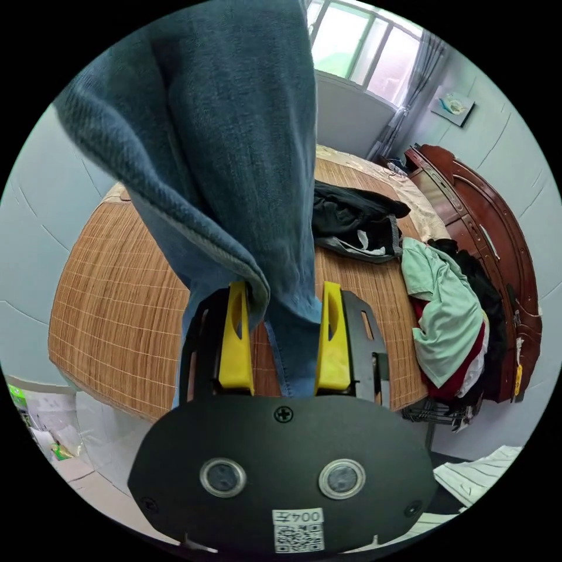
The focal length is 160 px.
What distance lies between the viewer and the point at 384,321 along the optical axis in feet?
2.557

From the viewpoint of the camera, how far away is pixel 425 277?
803 millimetres

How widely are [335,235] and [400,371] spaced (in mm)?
830

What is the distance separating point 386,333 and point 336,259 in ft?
1.589

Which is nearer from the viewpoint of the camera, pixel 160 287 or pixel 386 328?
pixel 160 287

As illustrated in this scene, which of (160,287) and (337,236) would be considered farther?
(337,236)

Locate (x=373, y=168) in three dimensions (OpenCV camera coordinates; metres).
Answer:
(1.236, -1.593, 1.695)

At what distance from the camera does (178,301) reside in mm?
592

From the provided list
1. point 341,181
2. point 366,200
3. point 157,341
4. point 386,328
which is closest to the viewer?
point 157,341

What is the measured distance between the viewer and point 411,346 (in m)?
0.759

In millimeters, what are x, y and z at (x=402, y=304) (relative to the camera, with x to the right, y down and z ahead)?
(743, 112, 860)

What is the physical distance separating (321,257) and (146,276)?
2.846ft

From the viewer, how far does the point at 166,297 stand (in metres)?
0.586

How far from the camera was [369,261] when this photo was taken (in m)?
0.911

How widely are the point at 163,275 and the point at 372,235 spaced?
114.7 centimetres

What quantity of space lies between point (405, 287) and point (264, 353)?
3.248 feet

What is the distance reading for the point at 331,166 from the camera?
1.360 metres

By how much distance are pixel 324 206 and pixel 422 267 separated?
2.490 feet

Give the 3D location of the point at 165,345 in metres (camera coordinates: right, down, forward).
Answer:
(-0.453, 0.227, 0.519)

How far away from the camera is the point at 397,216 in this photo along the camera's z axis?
101.6 cm

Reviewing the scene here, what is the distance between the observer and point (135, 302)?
1.771 ft

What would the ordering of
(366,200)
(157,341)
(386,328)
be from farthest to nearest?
(366,200) > (386,328) > (157,341)

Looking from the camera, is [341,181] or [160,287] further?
[341,181]
